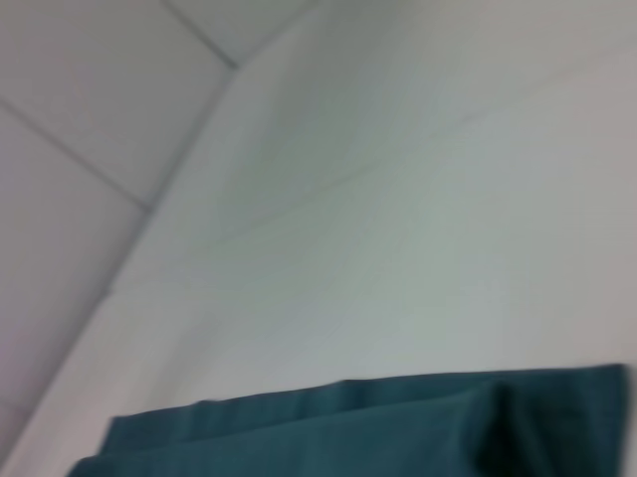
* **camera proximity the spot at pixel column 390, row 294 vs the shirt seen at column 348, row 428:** shirt seen at column 348, row 428
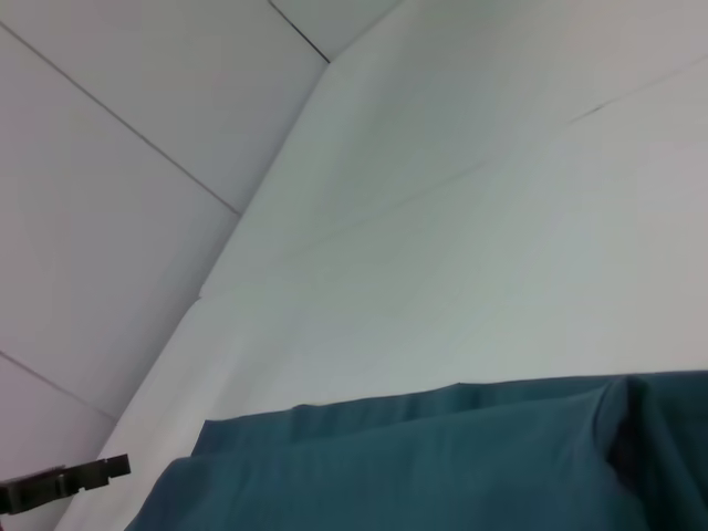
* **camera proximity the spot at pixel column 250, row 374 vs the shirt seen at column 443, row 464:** shirt seen at column 443, row 464
